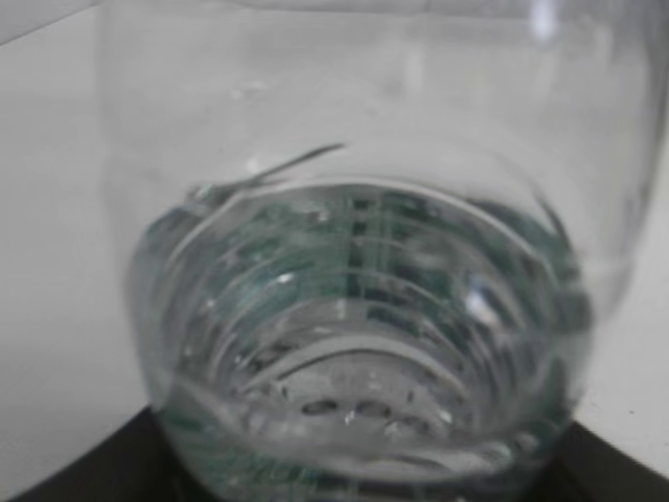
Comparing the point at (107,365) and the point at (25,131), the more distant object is the point at (25,131).
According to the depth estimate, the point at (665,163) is 307 millimeters from the camera.
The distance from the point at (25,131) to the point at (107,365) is 209 millimeters.
